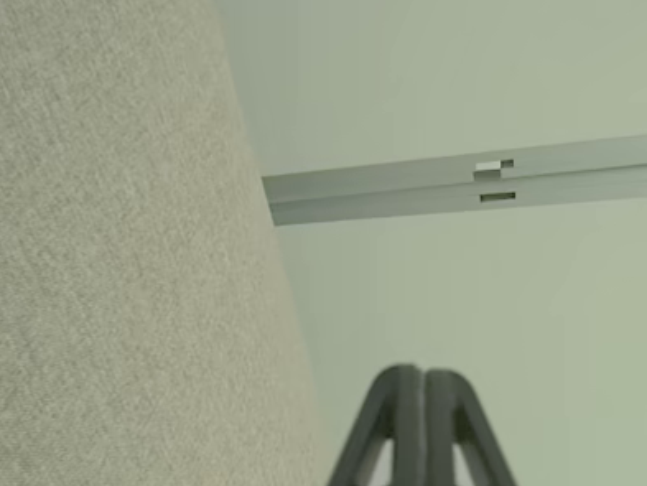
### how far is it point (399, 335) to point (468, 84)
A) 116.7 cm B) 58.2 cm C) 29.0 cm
C

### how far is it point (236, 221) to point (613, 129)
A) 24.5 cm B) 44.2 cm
B

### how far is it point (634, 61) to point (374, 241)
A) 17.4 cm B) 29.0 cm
B

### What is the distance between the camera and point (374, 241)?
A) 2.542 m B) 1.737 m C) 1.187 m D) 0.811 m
D

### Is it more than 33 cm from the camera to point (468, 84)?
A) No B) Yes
B

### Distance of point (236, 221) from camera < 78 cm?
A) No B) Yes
B

